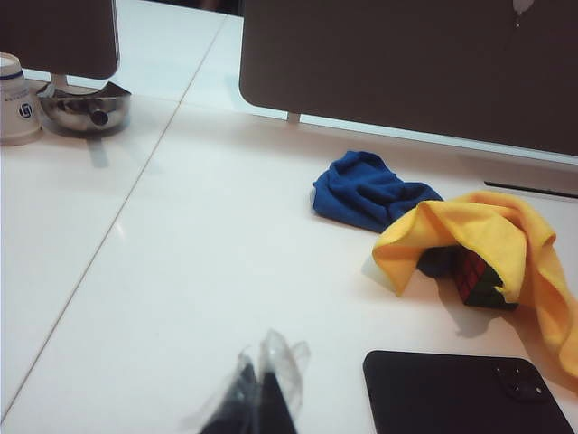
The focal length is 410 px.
Camera-to-white paper cup at (18,99) range in m?
Answer:
0.516 meters
Say the depth of the surface at (328,347). Report lengths in m.
Answer:
0.366 meters
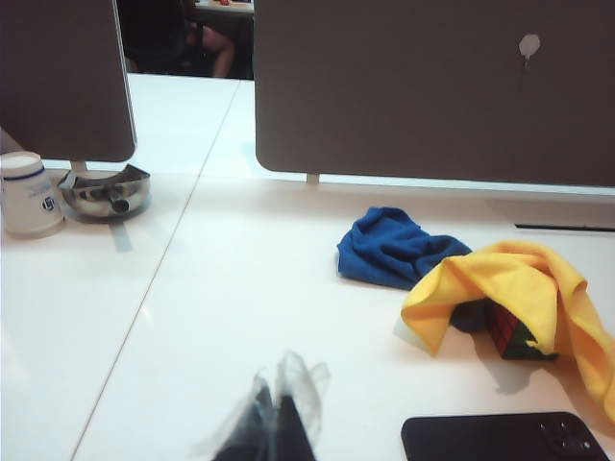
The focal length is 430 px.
Camera-to-metal bowl at (103,190) range in m?
Answer:
0.594 meters
Say the depth of the surface at (49,323). Report lengths in m.
Answer:
0.450 meters
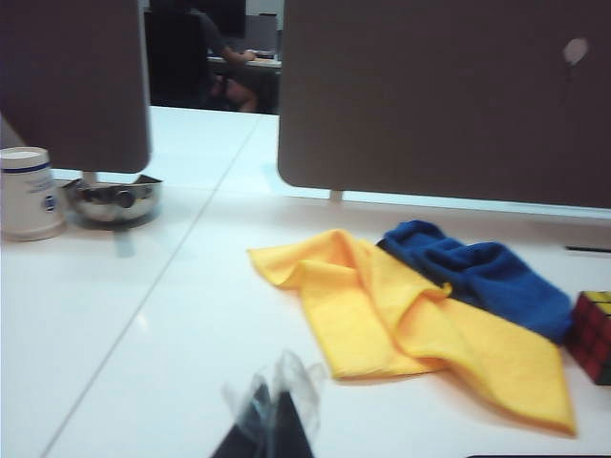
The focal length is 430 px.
Camera-to-metal bowl at (111,200) range in m?
Answer:
0.545 meters
Say the depth of the white cup at (29,194). Report lengths in m.
Answer:
0.501 meters
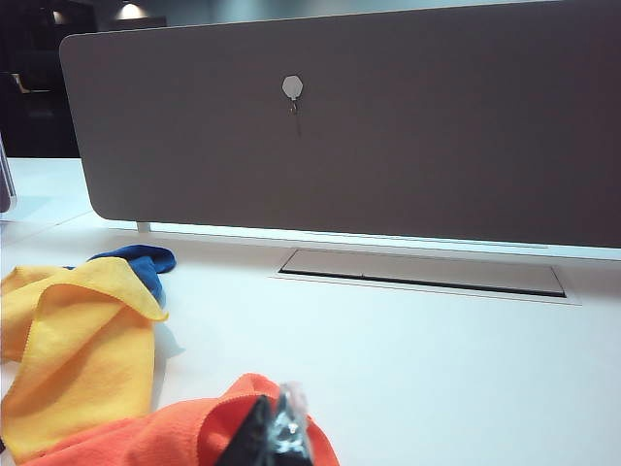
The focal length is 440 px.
Camera-to-rag at (78,349) range in m?
Answer:
0.365 meters
Say the depth of the orange cloth at (165,437). Report lengths in m.
Answer:
0.259 meters
